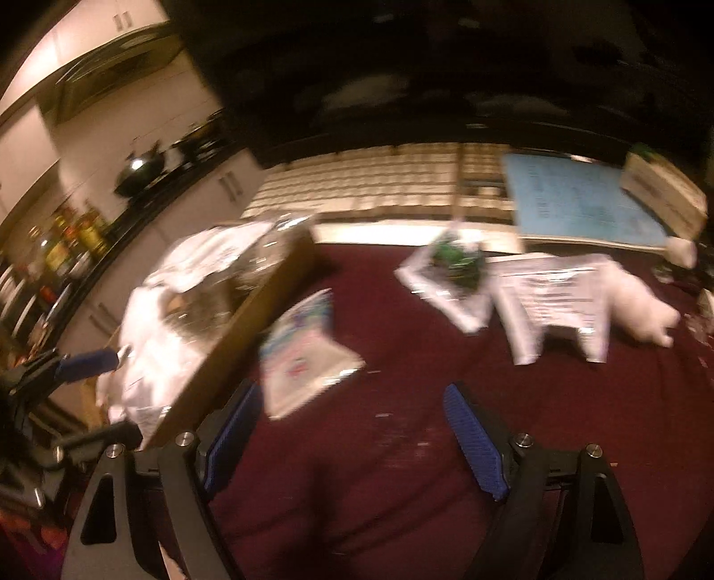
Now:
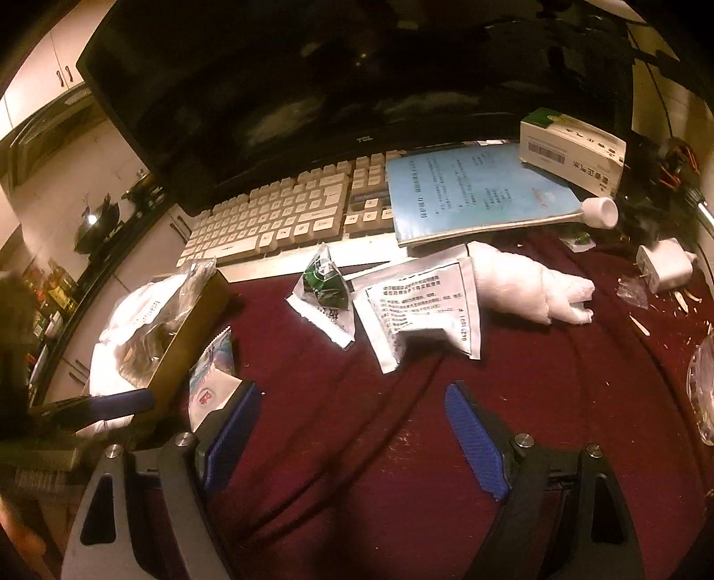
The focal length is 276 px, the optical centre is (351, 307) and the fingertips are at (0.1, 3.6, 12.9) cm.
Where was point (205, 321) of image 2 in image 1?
[291, 280]
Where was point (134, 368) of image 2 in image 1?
[187, 321]
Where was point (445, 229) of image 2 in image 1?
[563, 235]
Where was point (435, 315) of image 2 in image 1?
[570, 314]
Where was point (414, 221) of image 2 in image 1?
[538, 220]
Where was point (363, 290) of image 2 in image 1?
[498, 277]
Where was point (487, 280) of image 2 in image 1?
[612, 291]
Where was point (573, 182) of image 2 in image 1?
[662, 219]
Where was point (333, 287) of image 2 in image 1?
[473, 267]
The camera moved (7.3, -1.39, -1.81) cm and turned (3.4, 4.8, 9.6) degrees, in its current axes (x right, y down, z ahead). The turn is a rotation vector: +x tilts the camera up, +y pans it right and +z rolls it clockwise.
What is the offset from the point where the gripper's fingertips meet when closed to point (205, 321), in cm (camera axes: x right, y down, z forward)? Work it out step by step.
Match in image 1: (291, 280)
Lens distortion: too large to triangulate
Estimated depth ≈ 25.6 cm
Right of the camera ≈ -15.1 cm
Down from the camera ≈ 1.4 cm
From the fingertips = (right, down, depth) − fingertips = (-15.1, 1.4, 25.6) − (0.1, 3.6, 12.9) = (-15.2, -2.2, 12.7) cm
Between the fingers? no
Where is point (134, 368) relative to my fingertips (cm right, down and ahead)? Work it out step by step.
Match in image 1: (187, 321)
Lens distortion: too large to triangulate
Estimated depth ≈ 23.1 cm
Right of the camera ≈ -24.2 cm
Down from the camera ≈ 6.7 cm
From the fingertips = (right, down, depth) − fingertips = (-24.2, 6.7, 23.1) − (0.1, 3.6, 12.9) = (-24.3, 3.1, 10.2) cm
Between the fingers? no
